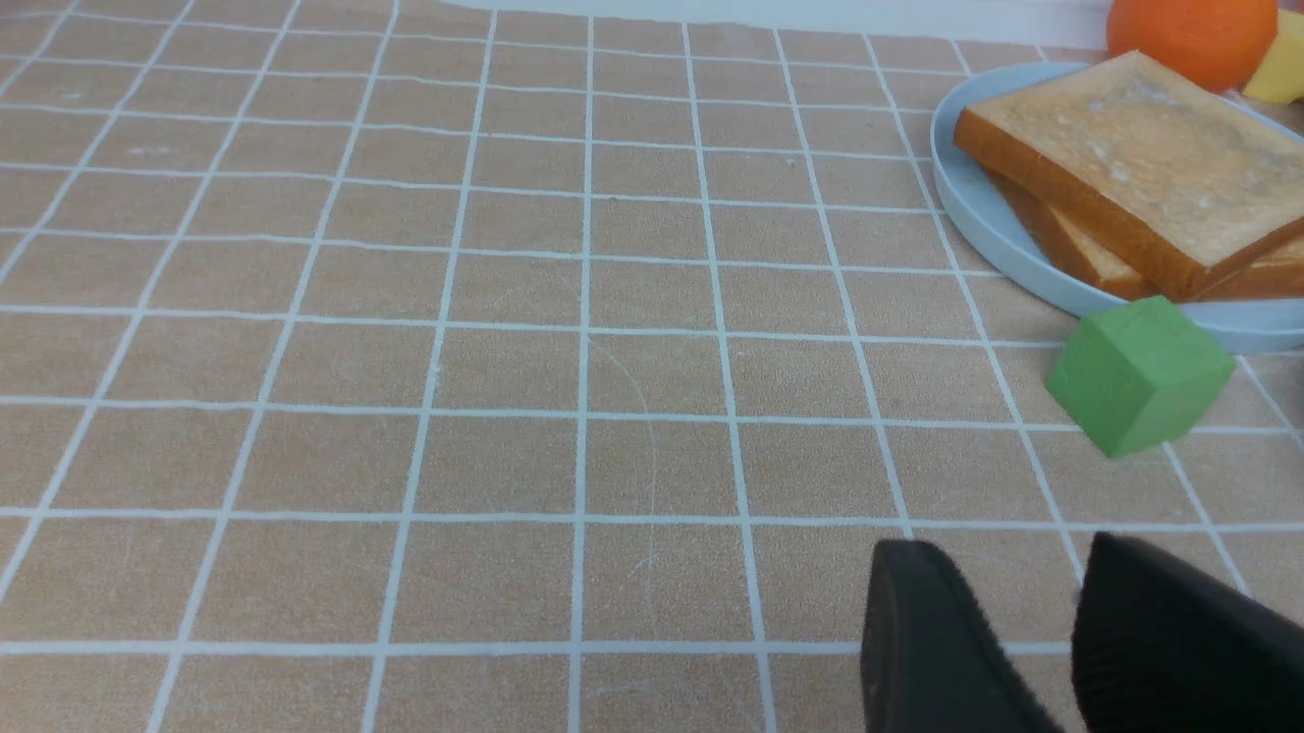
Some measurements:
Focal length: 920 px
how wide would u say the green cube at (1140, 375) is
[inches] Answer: 2.0
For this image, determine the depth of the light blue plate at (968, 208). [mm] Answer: 351
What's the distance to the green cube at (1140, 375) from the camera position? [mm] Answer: 277
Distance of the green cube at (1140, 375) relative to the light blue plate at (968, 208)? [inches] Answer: 4.0
